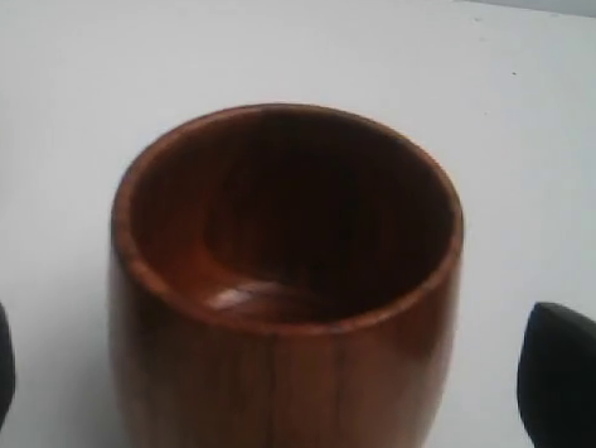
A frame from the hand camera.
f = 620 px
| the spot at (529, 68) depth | 33.5 cm |
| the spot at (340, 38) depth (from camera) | 34.6 cm |
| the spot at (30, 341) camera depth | 18.2 cm |
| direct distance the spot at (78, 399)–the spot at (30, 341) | 2.6 cm |
